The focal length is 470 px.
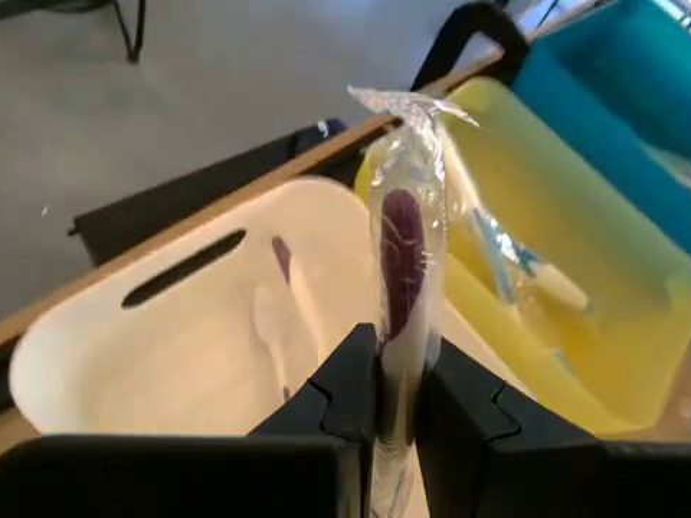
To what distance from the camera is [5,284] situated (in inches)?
39.09

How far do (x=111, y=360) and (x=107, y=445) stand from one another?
0.554ft

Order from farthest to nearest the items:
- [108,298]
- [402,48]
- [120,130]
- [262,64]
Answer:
[402,48] → [262,64] → [120,130] → [108,298]

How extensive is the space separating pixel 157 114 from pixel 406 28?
3.443 ft

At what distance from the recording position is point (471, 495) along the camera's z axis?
6.3 cm

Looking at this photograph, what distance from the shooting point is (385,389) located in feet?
0.27

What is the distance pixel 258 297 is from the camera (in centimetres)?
21.6

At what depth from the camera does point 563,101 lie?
0.33 meters

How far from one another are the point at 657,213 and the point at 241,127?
1226mm

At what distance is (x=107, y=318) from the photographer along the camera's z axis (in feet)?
0.54

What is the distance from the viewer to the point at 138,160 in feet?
4.01

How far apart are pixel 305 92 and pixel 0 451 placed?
145.6 centimetres

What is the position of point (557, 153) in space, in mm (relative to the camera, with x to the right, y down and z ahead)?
(132, -66, 289)

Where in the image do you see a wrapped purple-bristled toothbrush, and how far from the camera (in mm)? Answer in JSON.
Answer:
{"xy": [402, 252], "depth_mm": 74}

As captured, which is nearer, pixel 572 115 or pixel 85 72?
pixel 572 115

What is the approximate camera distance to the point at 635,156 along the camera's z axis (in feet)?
1.01

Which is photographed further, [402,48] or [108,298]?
[402,48]

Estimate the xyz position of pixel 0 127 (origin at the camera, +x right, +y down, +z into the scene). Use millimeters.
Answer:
(-855, -326, 1145)
